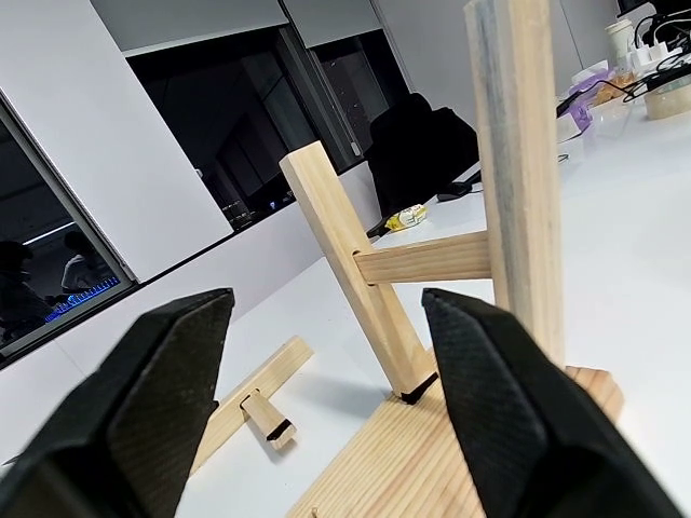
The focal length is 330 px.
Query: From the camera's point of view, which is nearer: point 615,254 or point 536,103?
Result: Point 536,103.
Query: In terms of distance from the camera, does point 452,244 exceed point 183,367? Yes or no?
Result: Yes.
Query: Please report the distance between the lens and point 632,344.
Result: 23.3 cm.
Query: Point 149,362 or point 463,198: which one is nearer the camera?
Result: Point 149,362.
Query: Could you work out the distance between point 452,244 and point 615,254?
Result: 26.0 cm.
